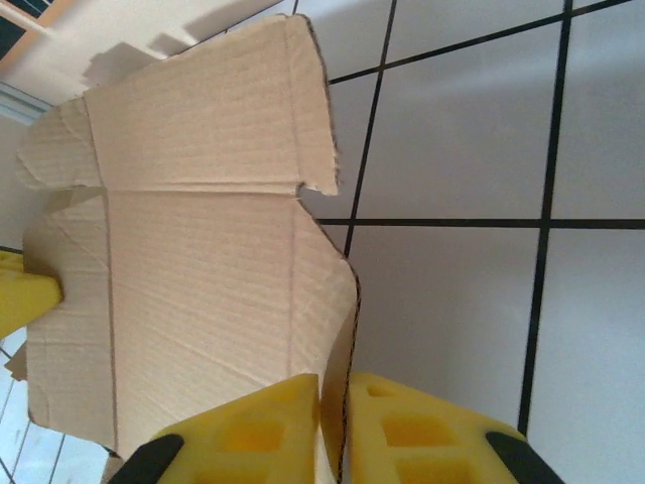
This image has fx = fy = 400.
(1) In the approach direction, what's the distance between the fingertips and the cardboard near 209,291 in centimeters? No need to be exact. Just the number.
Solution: 7
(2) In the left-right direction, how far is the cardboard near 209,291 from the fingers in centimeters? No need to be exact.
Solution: left by 5
